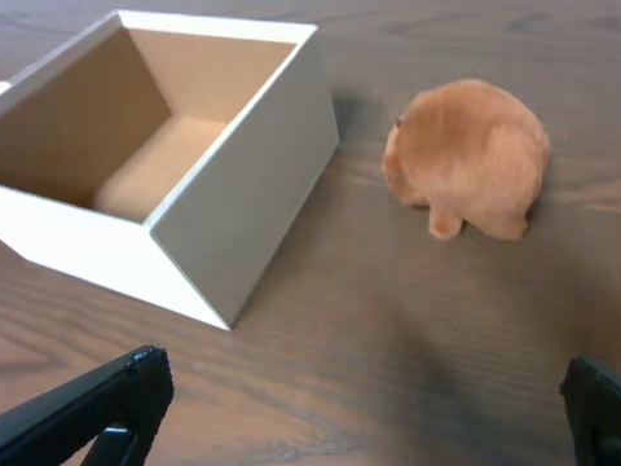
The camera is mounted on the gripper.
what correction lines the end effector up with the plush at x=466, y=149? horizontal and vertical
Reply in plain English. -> Needs 0.057m right and 0.014m up to point at the plush at x=466, y=149.
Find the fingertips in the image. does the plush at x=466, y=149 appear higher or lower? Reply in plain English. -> In the image, the plush at x=466, y=149 appears higher than the fingertips.
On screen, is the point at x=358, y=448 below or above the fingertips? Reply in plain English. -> In the photo, the point at x=358, y=448 is below the fingertips.
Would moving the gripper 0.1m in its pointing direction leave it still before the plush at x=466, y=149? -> yes
